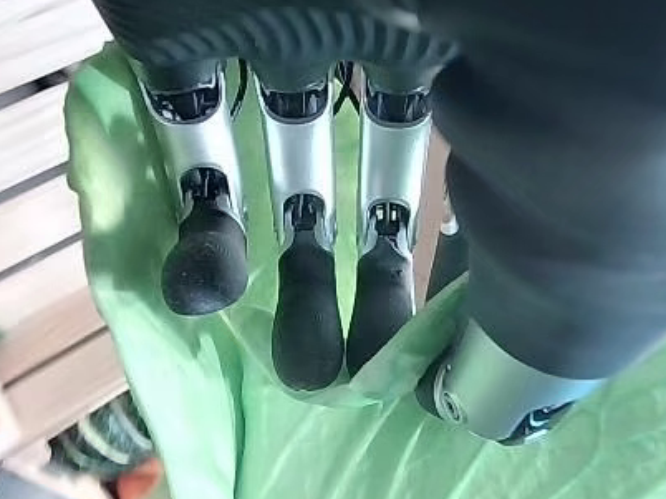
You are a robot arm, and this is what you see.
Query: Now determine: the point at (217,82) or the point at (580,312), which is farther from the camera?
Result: point at (217,82)
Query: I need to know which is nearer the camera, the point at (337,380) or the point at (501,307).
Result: point at (501,307)
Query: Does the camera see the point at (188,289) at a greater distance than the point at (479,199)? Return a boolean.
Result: true
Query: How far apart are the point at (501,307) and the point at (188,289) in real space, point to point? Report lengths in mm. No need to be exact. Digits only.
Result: 60
